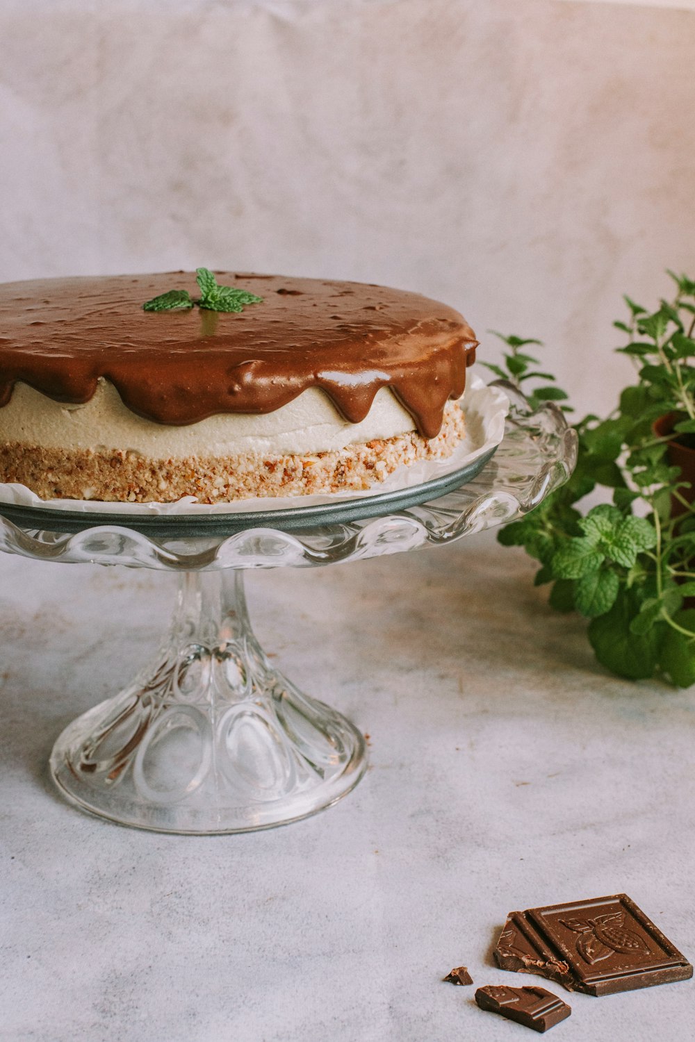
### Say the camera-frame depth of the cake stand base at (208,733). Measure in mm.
Looks like 733 mm.

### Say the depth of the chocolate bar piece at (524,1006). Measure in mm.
Looks like 609 mm.

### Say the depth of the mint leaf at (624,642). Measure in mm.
Looks like 808 mm.

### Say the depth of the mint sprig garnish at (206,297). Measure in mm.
Looks like 691 mm.

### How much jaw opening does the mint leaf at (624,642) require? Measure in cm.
Something like 3.6 cm.

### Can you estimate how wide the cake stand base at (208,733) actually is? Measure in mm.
The cake stand base at (208,733): about 121 mm.

